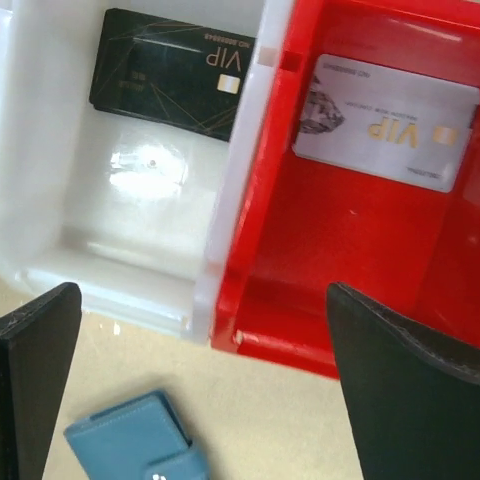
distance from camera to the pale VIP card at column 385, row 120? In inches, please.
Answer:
Close to 9.4in.
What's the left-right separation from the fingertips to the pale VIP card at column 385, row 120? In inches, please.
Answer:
4.0in right to line up with the pale VIP card at column 385, row 120.
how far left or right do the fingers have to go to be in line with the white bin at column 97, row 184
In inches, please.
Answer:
That's 2.6in left.
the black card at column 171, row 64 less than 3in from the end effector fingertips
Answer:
no
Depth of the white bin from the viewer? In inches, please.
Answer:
Around 10.6in.
